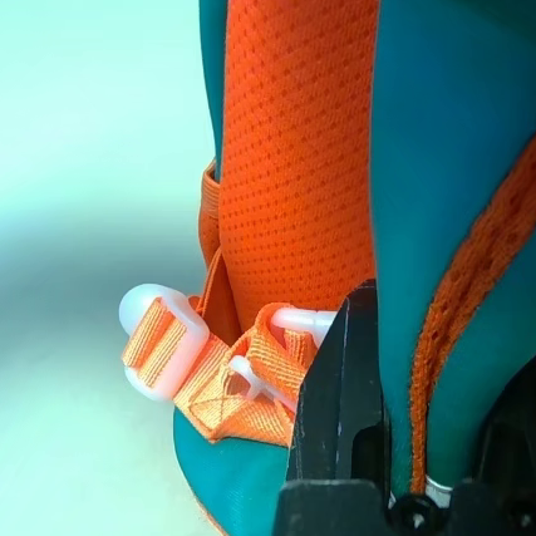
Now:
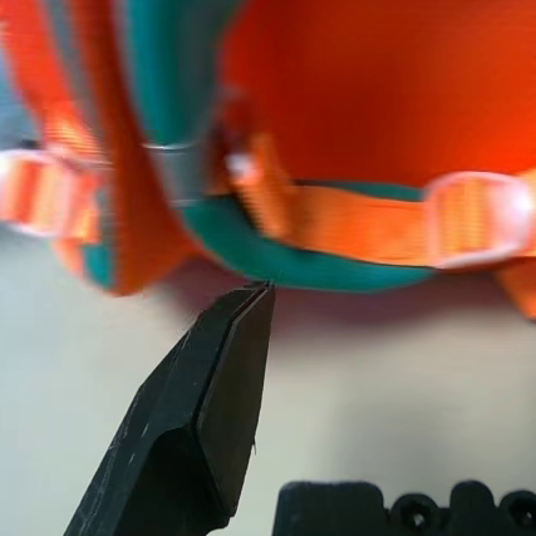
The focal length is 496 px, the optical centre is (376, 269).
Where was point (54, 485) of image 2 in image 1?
out of view
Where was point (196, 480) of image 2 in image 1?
on the gripper
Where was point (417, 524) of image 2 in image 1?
on the gripper
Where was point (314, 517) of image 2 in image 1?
on the gripper
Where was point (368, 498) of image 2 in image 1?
on the gripper
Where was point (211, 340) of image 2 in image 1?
on the gripper
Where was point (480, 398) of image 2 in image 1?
out of view
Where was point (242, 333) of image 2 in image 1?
on the gripper
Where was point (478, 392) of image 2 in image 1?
out of view
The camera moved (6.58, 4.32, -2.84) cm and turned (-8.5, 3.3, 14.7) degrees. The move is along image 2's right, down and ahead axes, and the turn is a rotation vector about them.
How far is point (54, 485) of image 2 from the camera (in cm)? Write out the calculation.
Match in image 1: out of view, so can't triangulate
Depth by eye ≈ 18.4 cm
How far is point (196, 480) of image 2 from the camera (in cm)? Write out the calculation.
Match in image 1: it moves with the camera, so can't triangulate
Depth by eye ≈ 8.0 cm
